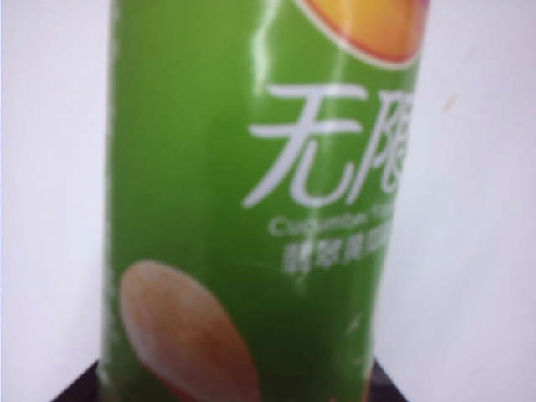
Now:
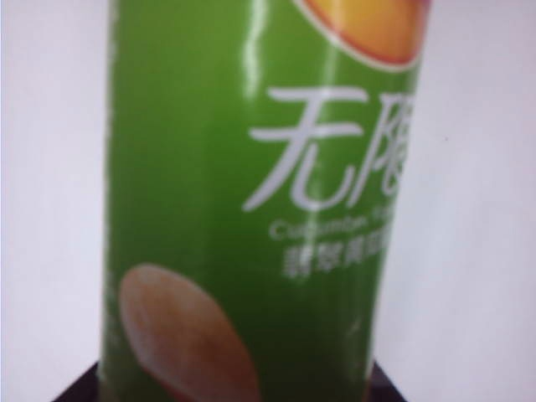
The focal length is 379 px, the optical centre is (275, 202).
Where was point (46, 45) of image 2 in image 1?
out of view
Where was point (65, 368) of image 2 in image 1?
[40, 289]
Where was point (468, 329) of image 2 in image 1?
out of view
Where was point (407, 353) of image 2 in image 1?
[469, 338]
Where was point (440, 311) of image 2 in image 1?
[518, 294]
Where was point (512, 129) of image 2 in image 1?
out of view
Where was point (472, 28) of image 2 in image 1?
out of view
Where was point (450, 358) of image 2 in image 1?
[516, 352]
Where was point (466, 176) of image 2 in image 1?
out of view
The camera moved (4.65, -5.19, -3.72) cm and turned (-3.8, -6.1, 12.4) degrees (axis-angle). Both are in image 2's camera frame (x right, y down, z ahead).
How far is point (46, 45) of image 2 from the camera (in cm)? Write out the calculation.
Match in image 1: out of view, so can't triangulate
Depth by eye ≈ 20.0 cm
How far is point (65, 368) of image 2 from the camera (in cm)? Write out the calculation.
Match in image 1: (40, 289)
Lens distortion: small
Without the rotation = (40, 289) rotated by (3.8, 6.1, -12.4) degrees = (115, 300)
Disparity in y = 300 − 368 = -68 px
Pixels from centre = 300 − 202 = 98 px
Depth = (focal length × move down − pixels from centre × move ahead) / disparity = (379 × (-5.19) − 98 × (-3.72)) / (-68) = (-1967.01 − (-364.56)) / (-68) = -1602.45 / (-68) = 23.6 cm
